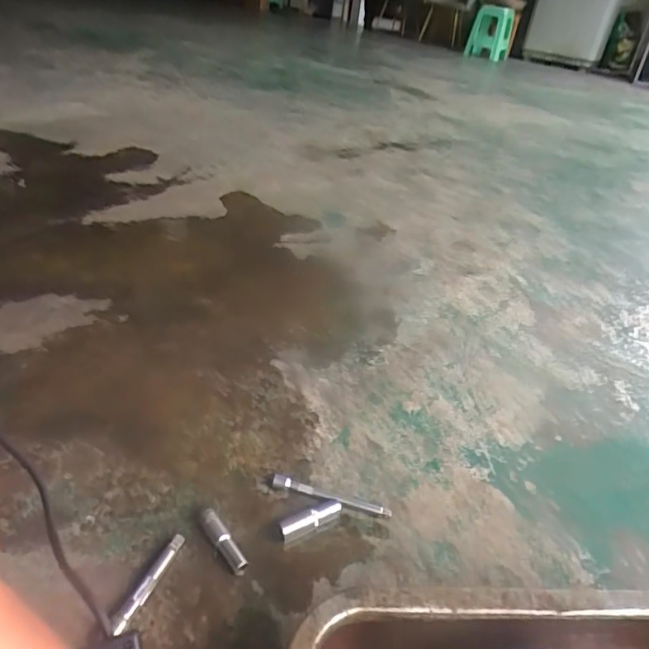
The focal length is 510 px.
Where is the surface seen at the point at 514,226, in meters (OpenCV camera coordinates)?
(0.501, -0.257, 1.354)

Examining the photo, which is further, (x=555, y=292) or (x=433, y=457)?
(x=555, y=292)

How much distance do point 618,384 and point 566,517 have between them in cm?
33.7

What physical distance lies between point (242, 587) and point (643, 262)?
1215 mm

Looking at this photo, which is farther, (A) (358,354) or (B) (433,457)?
(A) (358,354)

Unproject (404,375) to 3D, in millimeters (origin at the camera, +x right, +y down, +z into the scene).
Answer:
(134, 85, 865)

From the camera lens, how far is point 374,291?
109.9 cm

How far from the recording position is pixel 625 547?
2.058 ft

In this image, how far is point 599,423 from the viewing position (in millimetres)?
811

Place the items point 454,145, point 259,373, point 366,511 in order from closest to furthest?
1. point 366,511
2. point 259,373
3. point 454,145

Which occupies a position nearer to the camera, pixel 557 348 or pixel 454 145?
pixel 557 348

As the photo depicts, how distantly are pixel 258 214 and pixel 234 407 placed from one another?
0.64m

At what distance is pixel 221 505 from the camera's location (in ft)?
2.07

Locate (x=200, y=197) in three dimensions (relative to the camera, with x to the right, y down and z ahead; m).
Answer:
(-0.336, -0.343, 1.391)

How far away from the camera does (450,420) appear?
2.593 feet

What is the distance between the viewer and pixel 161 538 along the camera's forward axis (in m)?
0.57

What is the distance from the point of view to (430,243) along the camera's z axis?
114.8 centimetres

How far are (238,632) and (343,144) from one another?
1.65 meters

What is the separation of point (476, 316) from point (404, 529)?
1.767 feet

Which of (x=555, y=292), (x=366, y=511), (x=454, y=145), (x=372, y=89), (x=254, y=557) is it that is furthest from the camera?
(x=372, y=89)

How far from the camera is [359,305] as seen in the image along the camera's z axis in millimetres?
1020

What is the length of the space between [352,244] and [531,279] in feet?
1.44

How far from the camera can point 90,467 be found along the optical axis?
64.5 cm
